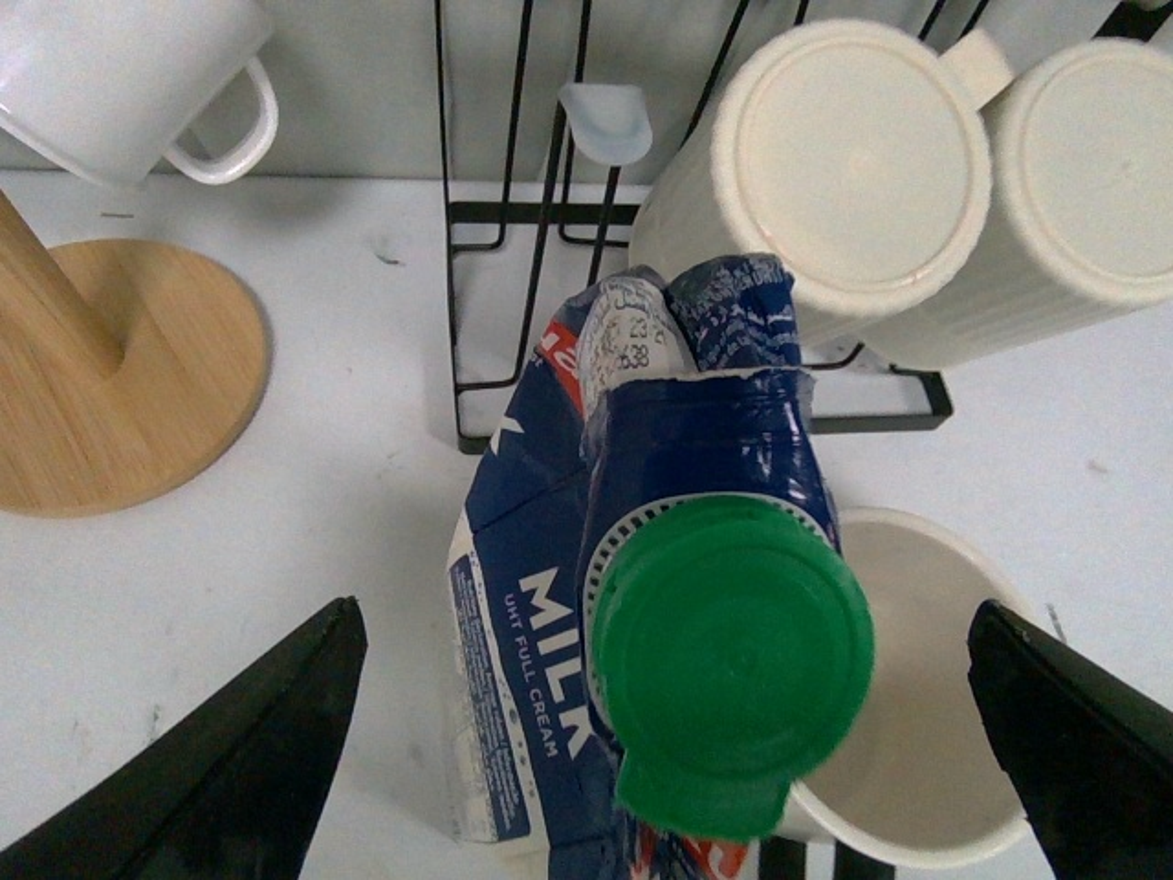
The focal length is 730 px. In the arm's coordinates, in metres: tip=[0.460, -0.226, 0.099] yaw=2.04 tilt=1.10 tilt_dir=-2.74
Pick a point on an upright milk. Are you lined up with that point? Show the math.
Upright milk: pixel (642, 607)
Where the gripper would land if it went straight down: (650, 605)
Offset right in the picture: about -0.008 m
Offset up in the picture: about -0.012 m
Picture right, in the arm's axes = (cos(yaw), sin(yaw)) = (cos(2.04), sin(2.04)) = (-0.452, 0.892)
Picture up, in the arm's axes = (-sin(yaw), cos(yaw)) = (-0.892, -0.452)
Move = offset right * picture right + offset up * picture up = -0.008 * (-0.452, 0.892) + (-0.012) * (-0.892, -0.452) = (0.014, -0.002) m
Target = tip + move = (0.460, -0.226) + (0.014, -0.002) = (0.474, -0.228) m
Distance to move = sqrt(0.014^2 + (-0.002)^2) = 0.014 m
Lined up (within 0.02 m)? 0.014 < 0.02, so yes
